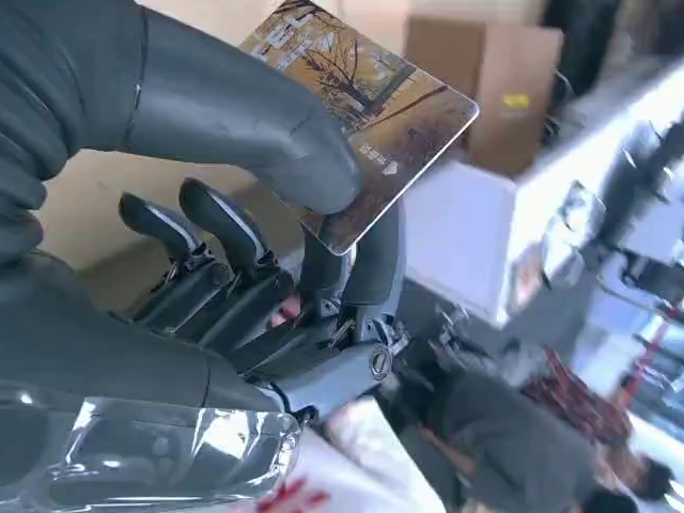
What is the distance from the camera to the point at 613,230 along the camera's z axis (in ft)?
2.76

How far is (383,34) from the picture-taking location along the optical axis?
636 mm

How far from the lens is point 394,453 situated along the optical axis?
81.3 centimetres

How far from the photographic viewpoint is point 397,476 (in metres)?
0.78

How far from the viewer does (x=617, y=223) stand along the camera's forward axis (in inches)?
33.01

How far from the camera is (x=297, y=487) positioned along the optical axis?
75.3cm

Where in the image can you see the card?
(374,107)
